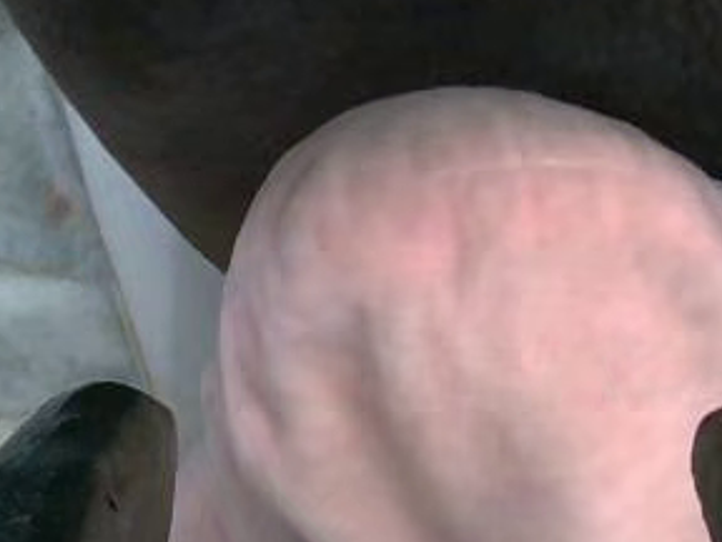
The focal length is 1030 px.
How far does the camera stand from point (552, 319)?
166 mm

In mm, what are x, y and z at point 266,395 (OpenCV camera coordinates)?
(-17, 22, 179)

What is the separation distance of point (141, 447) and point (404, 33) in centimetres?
14.1

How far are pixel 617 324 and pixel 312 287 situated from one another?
0.051 m

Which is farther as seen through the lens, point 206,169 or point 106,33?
point 206,169

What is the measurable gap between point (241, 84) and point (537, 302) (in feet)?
0.305

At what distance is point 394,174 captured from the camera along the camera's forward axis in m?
0.167

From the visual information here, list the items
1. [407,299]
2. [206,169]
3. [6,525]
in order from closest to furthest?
1. [6,525]
2. [407,299]
3. [206,169]

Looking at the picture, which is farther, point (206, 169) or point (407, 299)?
point (206, 169)

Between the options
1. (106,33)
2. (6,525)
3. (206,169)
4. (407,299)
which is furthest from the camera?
(206,169)

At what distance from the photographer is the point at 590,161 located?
0.168 metres

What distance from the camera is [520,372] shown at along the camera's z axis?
16.5 centimetres

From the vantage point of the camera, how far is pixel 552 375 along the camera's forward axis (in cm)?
16.6

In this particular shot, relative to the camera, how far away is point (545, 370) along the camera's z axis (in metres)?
0.166

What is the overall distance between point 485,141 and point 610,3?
54 mm

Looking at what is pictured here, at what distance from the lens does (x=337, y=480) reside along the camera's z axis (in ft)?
0.579

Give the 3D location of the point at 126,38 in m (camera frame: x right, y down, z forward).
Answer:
(-0.047, -0.046, 0.206)

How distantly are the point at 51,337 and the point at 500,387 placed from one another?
0.433 meters

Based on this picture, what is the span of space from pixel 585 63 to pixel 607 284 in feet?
0.224

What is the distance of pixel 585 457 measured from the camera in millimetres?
167

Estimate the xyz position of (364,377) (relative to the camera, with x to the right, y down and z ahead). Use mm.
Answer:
(1, 18, 169)

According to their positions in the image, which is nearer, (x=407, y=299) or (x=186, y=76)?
(x=407, y=299)

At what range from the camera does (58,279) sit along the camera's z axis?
565 mm
